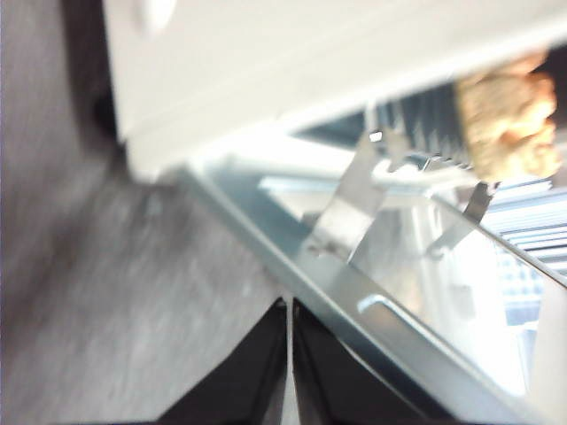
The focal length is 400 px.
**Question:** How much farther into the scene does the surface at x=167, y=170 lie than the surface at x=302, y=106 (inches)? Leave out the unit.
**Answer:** 1.2

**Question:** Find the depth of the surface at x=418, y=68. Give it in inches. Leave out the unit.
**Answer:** 3.3

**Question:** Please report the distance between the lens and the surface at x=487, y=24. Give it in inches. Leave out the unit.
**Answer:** 3.0

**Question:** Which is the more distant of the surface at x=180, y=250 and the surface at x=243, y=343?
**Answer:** surface at x=180, y=250

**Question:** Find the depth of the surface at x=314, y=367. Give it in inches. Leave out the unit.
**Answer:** 3.2

